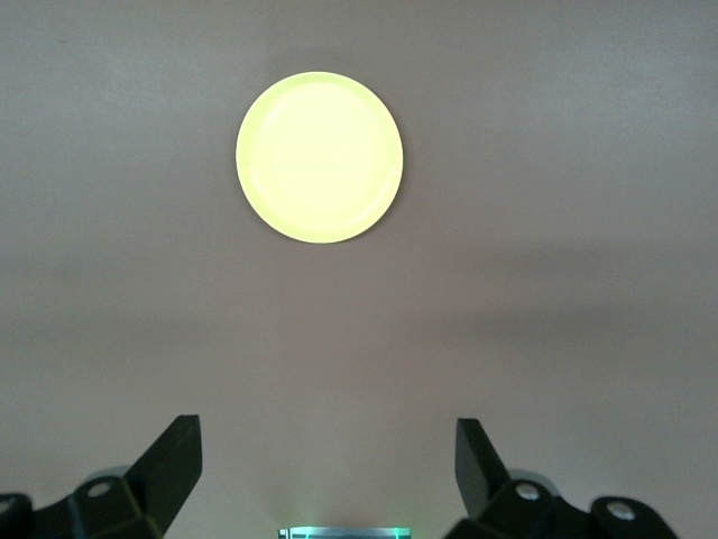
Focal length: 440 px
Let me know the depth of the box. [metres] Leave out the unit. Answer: not in this picture
Find the distance between the yellow plate and the camera. [metres] Leave out the unit. Answer: 0.495
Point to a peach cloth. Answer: not in this picture
